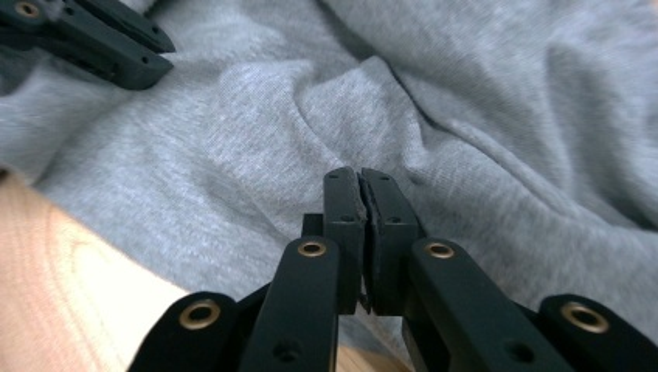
the spot at <425, 103> ↔ the spot at <543, 189> distance (inches): 2.1
the spot at <72, 285> depth from viewpoint (inches): 5.0
the spot at <28, 141> range from camera (inches): 5.1
Distance (the spot at <207, 231>, the spot at <41, 59>) (inches): 4.2
the spot at <425, 103> observed depth (inches): 5.2
the spot at <41, 59> or the spot at <543, 189> farther away: spot at <41, 59>
